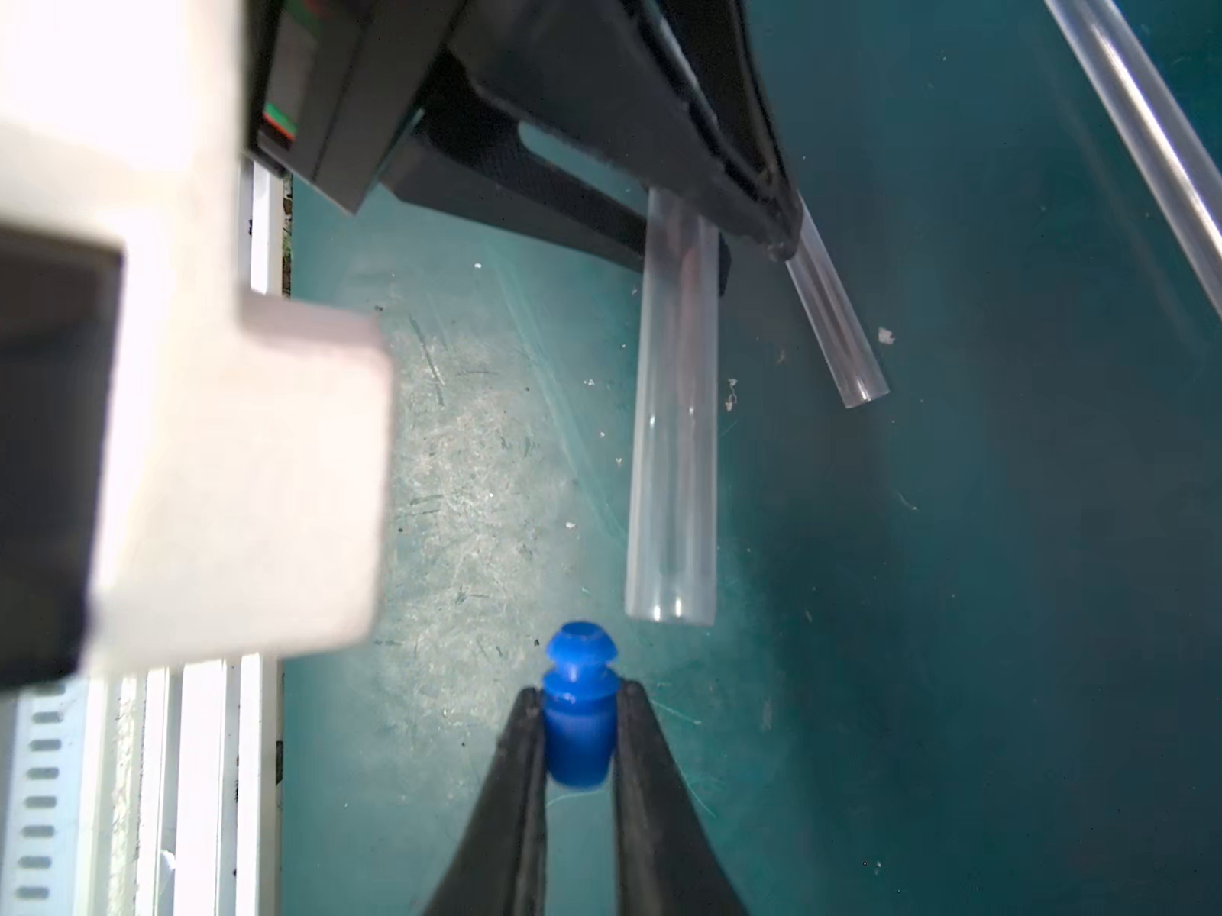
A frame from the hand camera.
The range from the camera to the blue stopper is 8.5 centimetres.
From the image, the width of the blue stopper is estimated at 1.2 centimetres.
